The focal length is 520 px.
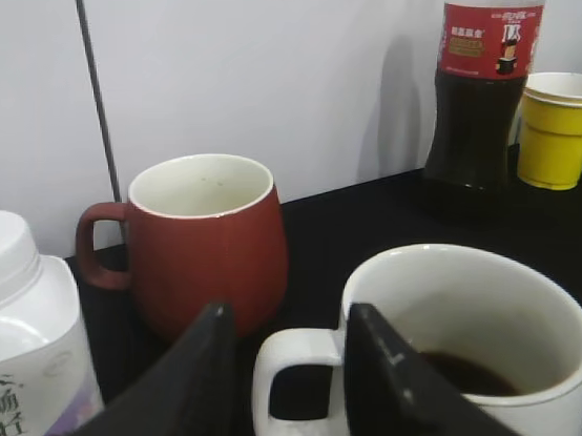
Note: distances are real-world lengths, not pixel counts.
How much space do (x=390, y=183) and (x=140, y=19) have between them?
0.243 meters

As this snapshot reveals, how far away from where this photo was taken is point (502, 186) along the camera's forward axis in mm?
391

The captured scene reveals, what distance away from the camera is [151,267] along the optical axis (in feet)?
0.846

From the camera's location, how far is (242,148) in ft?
1.264

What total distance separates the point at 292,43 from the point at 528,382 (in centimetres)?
26.6

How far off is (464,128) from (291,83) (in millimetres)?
128

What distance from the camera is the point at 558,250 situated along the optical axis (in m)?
0.361

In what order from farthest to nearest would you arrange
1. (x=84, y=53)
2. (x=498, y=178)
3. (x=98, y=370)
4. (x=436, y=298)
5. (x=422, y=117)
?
(x=422, y=117) > (x=498, y=178) > (x=84, y=53) > (x=98, y=370) > (x=436, y=298)

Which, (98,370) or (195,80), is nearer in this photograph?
(98,370)

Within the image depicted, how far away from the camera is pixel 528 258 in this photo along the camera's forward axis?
35.2cm

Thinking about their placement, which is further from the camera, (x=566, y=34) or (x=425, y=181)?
(x=566, y=34)

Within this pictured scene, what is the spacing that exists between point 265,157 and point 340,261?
10.5cm

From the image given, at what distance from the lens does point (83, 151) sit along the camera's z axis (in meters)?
0.334

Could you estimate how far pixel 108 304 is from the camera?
30.9 centimetres

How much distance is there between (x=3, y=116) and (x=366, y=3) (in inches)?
10.22

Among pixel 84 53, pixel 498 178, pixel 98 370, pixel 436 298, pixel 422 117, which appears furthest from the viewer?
pixel 422 117

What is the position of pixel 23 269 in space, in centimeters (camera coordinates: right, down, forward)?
(-8.6, 1.6, 16.5)

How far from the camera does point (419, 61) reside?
0.430m

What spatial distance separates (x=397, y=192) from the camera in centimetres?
43.5

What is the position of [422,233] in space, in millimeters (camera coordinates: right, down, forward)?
(95, 11, 378)

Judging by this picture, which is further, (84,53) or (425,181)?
(425,181)

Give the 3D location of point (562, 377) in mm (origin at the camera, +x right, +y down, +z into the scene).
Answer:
(90, 53, 178)

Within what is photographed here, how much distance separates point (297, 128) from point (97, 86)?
0.151 meters
